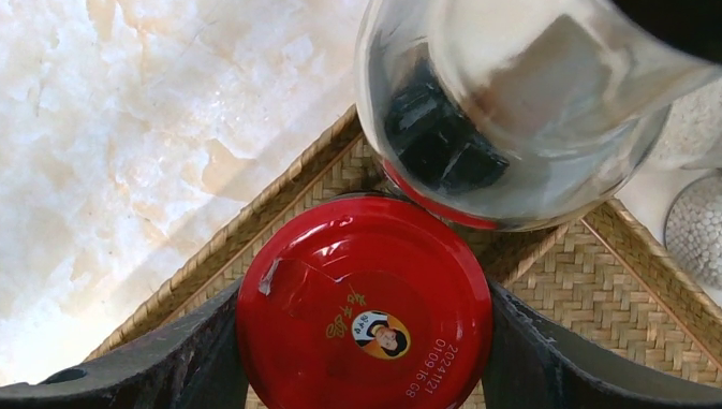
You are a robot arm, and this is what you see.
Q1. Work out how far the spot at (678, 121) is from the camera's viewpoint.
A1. Roughly 257 mm.

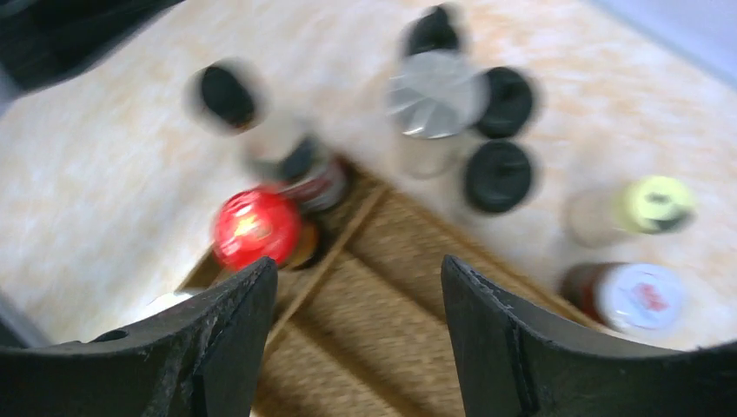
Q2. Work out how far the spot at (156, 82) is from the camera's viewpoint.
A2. Roughly 468 mm.

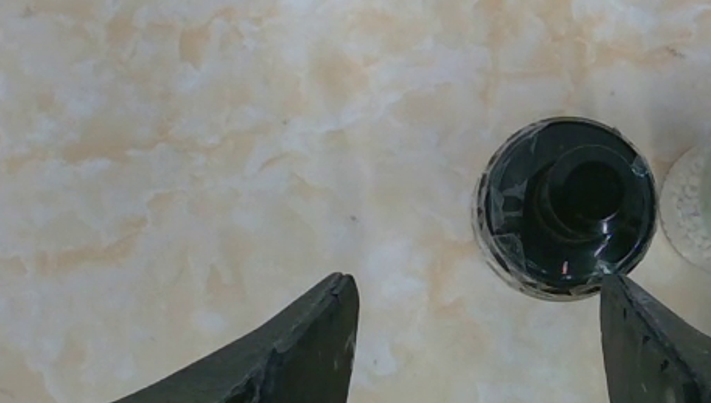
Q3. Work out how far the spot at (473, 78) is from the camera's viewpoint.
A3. Roughly 323 mm.

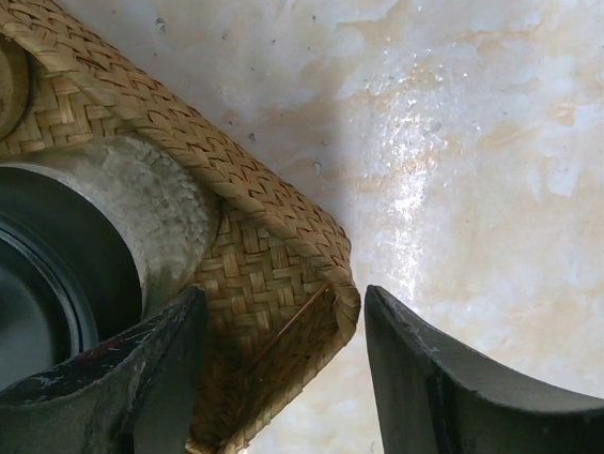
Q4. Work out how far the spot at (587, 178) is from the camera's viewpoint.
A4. Roughly 198 mm.

